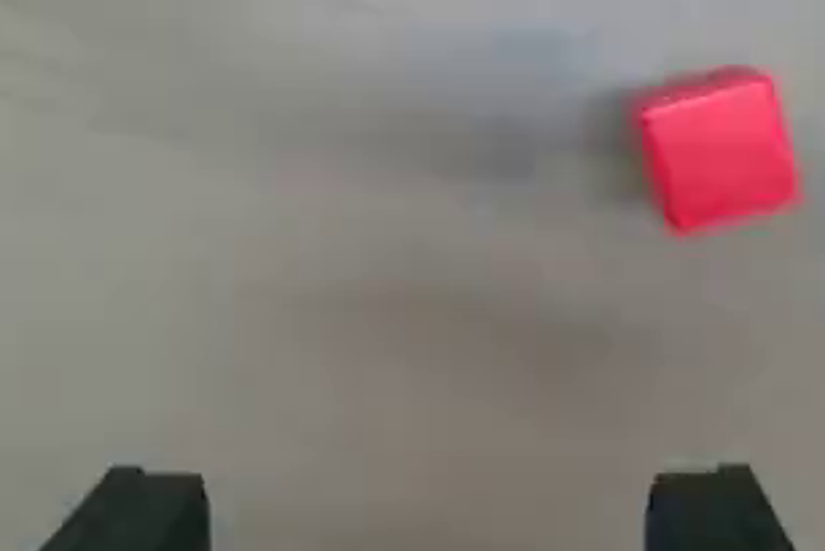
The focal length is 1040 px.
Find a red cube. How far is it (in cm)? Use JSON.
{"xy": [716, 143], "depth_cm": 37.4}
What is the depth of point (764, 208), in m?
0.378
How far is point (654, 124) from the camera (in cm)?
37.4
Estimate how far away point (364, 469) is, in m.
0.503
